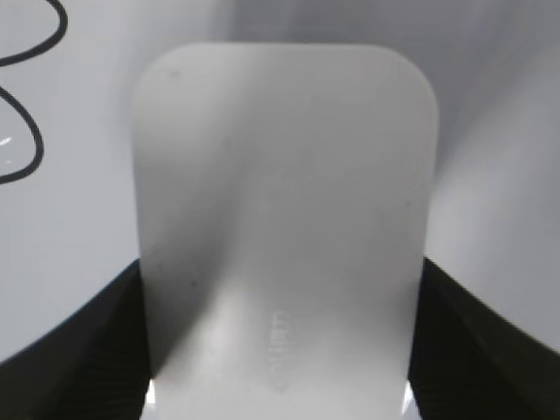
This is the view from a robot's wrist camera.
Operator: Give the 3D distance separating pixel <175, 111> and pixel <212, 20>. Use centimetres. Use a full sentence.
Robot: Pixel <175, 111> and pixel <212, 20> are 6.7 cm apart.
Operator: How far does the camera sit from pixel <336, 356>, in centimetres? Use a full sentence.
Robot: The camera sees pixel <336, 356> at a depth of 10.9 cm.
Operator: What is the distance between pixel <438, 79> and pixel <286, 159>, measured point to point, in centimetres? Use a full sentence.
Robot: A string stretched from pixel <438, 79> to pixel <286, 159> would measure 7.9 cm.
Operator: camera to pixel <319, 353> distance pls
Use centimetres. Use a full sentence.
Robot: In this image, the depth of pixel <319, 353> is roughly 10.9 cm.
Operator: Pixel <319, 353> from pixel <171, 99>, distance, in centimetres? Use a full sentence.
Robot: As the crow flies, pixel <319, 353> to pixel <171, 99> is 6.4 cm.
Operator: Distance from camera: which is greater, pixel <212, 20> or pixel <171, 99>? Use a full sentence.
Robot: For pixel <212, 20> versus pixel <171, 99>, the deeper object is pixel <212, 20>.
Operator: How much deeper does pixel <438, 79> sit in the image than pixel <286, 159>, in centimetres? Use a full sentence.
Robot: From the viewpoint, pixel <438, 79> is farther than pixel <286, 159> by approximately 5.4 cm.
